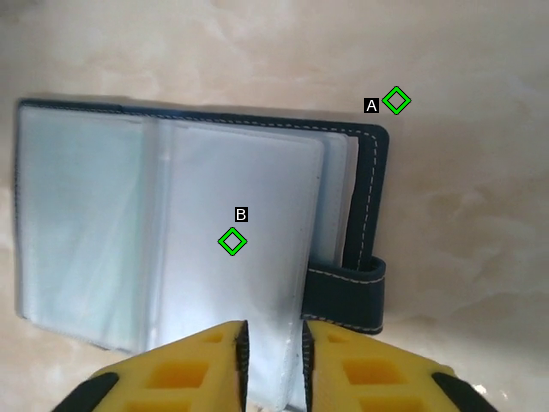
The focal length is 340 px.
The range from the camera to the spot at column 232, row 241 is 0.115 meters.
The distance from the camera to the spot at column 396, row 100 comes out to 0.105 meters.
